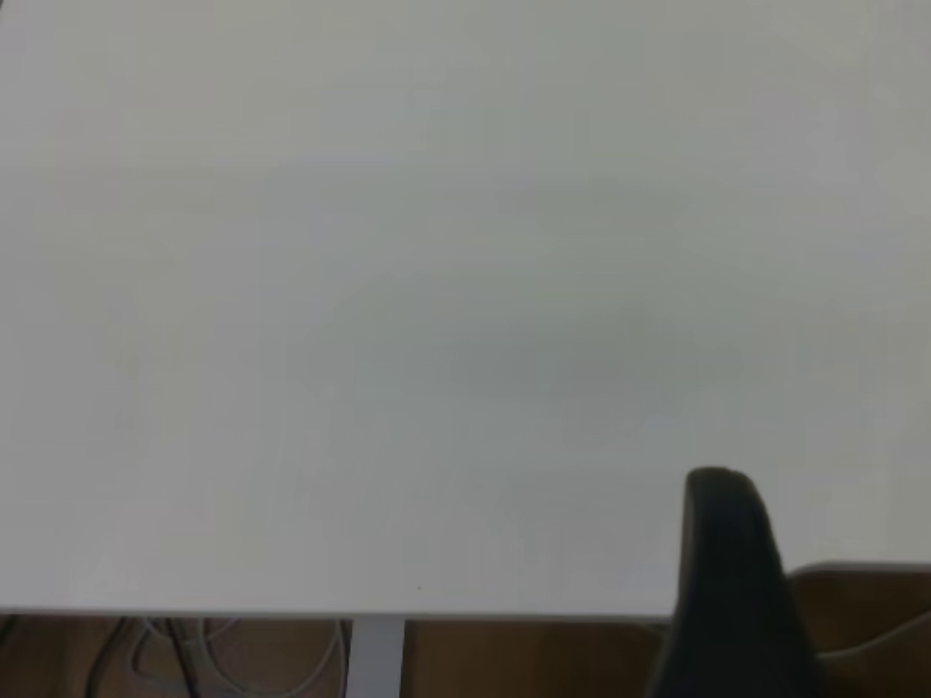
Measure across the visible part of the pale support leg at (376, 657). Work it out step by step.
Physical size ≈ 6.0 cm
Endpoints: (351, 655), (401, 659)
Size in the image = √((401 − 351)² + (659 − 655)²) = 50 px
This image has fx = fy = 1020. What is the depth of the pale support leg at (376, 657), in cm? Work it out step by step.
Depth = focal length × physical size / size in the image = 1020 × 6.0 / 50 = 122.4 cm
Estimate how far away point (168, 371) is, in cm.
49.8
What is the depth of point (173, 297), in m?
0.516
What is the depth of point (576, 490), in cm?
46.9
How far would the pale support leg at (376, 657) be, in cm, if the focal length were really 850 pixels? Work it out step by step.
Depth = focal length × physical size / size in the image = 850 × 6.0 / 50 = 102.0 cm
